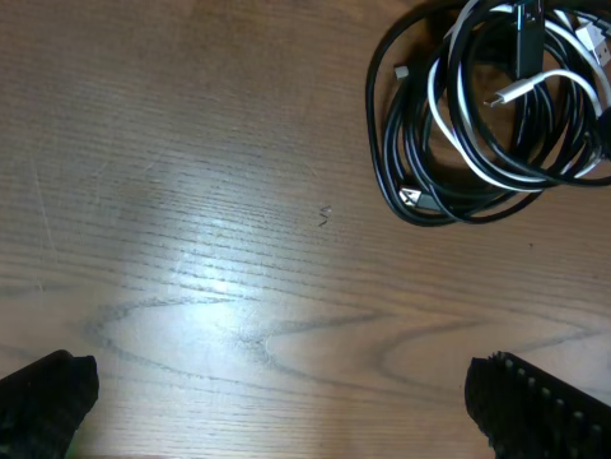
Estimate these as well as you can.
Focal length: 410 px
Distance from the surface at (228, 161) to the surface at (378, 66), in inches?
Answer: Around 3.8 in.
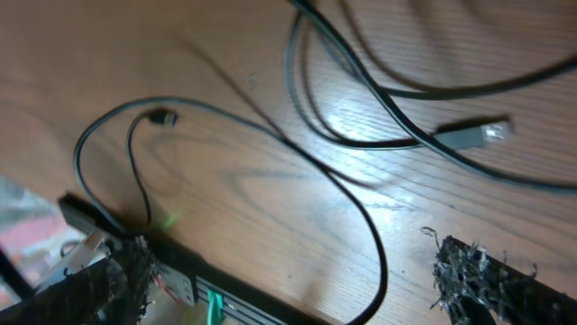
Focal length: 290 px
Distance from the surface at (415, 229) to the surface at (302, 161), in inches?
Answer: Around 4.2 in.
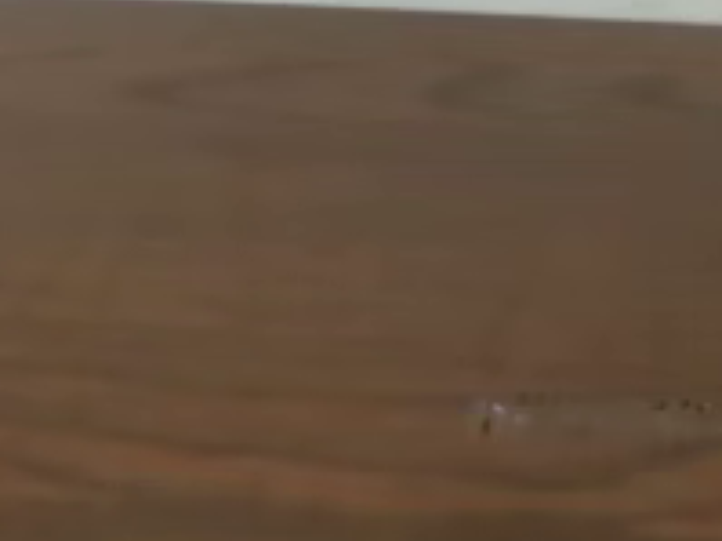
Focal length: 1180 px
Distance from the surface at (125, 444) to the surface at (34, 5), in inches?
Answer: Around 13.1 in.
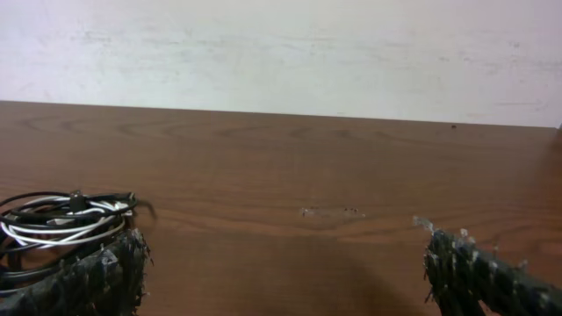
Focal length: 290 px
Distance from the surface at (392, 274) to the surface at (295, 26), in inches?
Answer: Around 17.3 in.
